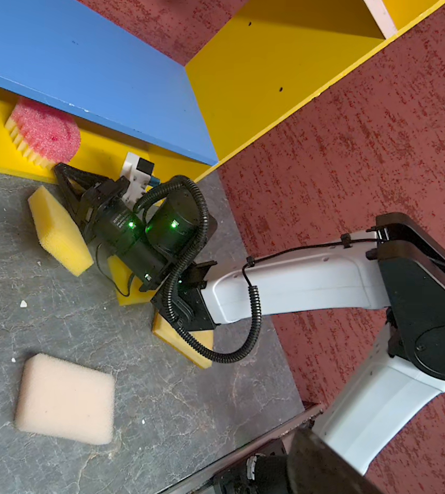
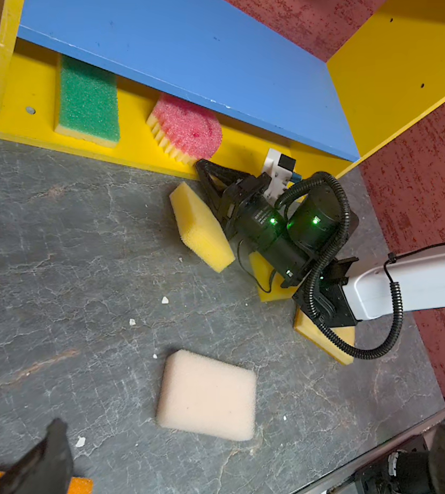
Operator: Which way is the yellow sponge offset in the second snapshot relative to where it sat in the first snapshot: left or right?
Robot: right
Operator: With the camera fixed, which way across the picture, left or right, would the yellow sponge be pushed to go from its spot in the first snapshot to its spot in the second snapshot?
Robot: right
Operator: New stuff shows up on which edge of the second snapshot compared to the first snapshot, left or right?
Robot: left
